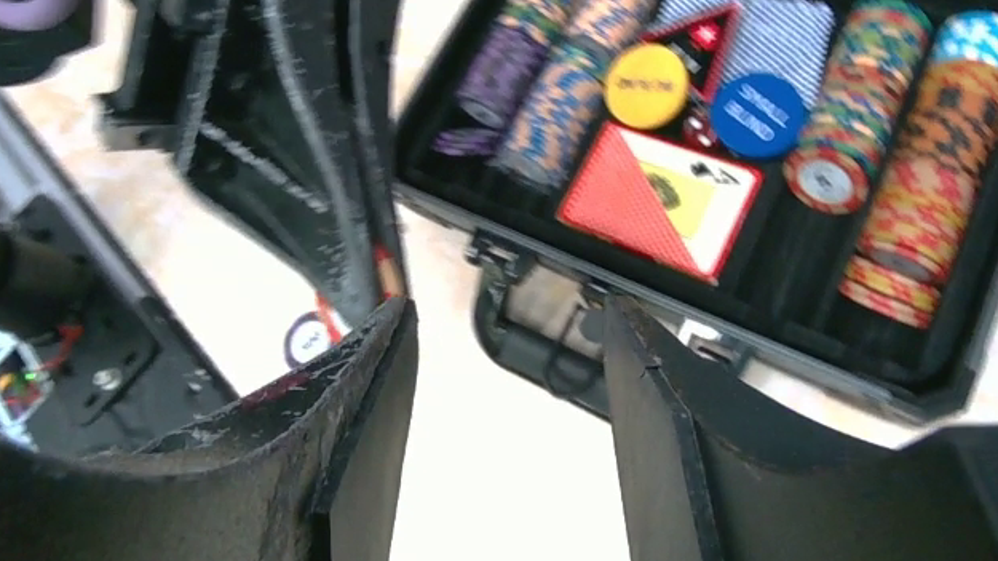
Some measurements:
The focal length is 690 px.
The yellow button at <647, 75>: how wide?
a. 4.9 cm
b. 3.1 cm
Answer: a. 4.9 cm
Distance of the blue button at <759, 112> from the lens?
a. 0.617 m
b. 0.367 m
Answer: b. 0.367 m
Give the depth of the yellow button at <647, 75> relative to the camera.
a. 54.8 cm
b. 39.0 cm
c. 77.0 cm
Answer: b. 39.0 cm
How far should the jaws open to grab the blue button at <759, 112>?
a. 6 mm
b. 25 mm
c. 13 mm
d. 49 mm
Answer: d. 49 mm
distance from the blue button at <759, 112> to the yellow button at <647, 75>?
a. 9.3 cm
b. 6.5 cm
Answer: b. 6.5 cm
